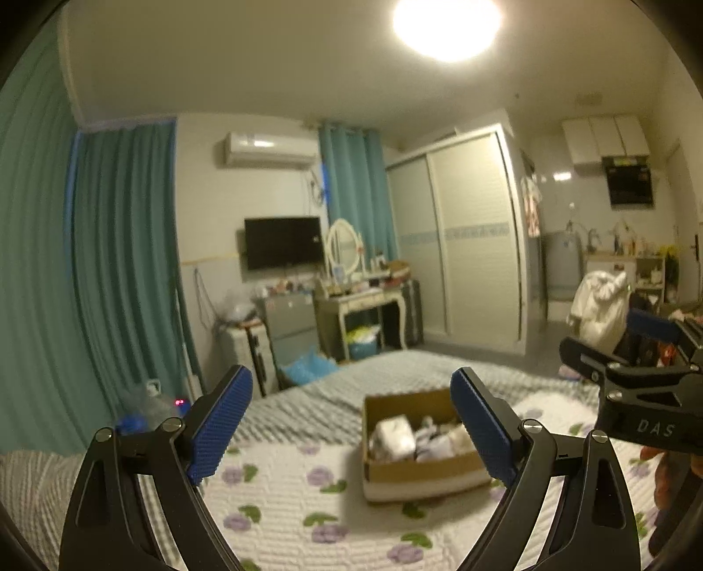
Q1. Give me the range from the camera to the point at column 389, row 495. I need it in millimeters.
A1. 317 millimeters

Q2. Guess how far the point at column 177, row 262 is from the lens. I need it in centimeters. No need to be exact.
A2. 178 centimeters

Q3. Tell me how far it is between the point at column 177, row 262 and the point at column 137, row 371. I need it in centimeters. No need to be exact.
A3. 92 centimeters

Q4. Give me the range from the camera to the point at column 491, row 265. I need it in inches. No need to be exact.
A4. 86 inches

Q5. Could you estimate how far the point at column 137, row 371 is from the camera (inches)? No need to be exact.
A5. 61 inches

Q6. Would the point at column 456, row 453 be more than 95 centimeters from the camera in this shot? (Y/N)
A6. N

